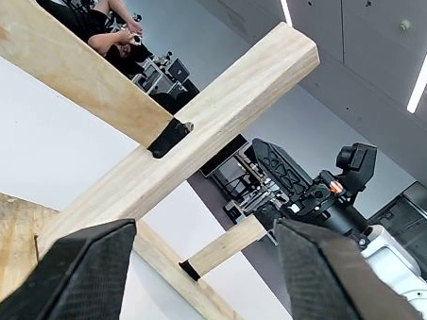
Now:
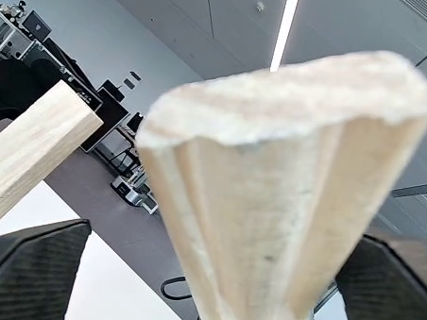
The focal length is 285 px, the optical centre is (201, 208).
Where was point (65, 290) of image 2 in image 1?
on the gripper
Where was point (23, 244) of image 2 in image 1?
on the gripper
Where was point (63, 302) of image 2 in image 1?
on the gripper
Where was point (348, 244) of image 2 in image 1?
moved
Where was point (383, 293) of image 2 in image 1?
on the gripper
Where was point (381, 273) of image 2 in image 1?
on the gripper
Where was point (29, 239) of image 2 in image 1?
on the gripper
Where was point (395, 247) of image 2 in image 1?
on the gripper
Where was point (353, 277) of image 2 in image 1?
on the gripper
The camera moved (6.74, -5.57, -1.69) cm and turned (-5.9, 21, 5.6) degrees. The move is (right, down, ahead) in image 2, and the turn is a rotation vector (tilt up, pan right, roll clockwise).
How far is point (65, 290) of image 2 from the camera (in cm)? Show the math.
In image 1: it moves with the camera, so can't triangulate
Estimated depth ≈ 7.9 cm
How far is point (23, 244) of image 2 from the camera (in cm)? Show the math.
In image 1: it moves with the camera, so can't triangulate
Estimated depth ≈ 6.5 cm
